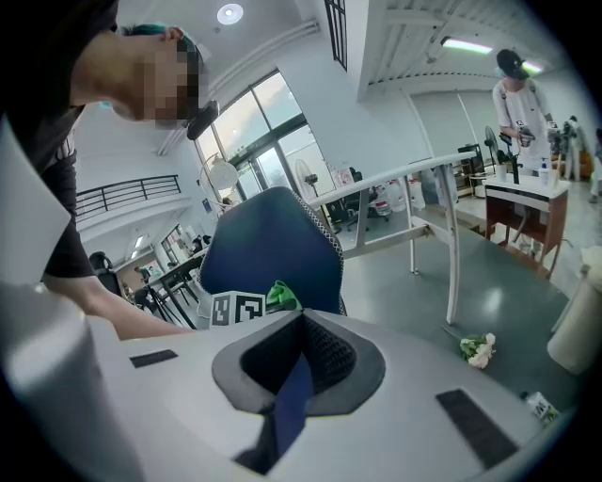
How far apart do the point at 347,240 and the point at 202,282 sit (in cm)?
194.1

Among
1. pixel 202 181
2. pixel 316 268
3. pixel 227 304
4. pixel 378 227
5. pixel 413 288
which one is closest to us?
pixel 227 304

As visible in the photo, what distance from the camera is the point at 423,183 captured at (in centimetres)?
224.2

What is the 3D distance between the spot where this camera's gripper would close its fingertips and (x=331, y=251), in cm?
20.1

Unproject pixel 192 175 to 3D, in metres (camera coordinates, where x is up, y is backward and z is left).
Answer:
(2.051, -3.648, 3.507)

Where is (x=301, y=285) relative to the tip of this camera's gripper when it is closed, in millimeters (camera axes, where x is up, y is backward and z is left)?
(-58, -228, -5)

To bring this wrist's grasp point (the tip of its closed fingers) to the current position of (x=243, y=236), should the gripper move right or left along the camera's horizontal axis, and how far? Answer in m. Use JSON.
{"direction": "left", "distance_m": 0.162}

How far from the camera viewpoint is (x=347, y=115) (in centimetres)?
239.2

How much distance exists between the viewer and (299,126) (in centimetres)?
288.2

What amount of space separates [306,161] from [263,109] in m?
1.894

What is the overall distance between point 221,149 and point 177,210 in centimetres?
247.2

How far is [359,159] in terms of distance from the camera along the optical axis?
2.708 metres

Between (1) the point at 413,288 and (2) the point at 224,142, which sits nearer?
(1) the point at 413,288

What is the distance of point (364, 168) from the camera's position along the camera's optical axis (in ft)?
9.045

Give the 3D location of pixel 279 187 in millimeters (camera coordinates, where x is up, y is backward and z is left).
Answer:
(143, -375, 62)

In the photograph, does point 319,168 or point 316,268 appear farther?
point 319,168

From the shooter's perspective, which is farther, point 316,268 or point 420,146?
point 420,146

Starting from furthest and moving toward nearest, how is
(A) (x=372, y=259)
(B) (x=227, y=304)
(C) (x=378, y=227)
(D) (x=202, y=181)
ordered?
(D) (x=202, y=181) > (C) (x=378, y=227) > (A) (x=372, y=259) > (B) (x=227, y=304)

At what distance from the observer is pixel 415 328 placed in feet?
1.735

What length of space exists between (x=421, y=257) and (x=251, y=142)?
4.292 m

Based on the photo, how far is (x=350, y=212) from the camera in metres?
2.981

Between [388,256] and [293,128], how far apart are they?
3.469m

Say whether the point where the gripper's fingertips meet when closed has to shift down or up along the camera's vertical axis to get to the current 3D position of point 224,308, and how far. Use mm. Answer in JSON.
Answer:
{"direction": "down", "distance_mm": 58}

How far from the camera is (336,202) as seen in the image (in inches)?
110.74

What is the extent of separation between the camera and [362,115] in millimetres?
2303

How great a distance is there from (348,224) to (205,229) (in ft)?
14.593

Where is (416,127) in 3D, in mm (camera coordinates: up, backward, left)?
(2390, -2058, -2419)
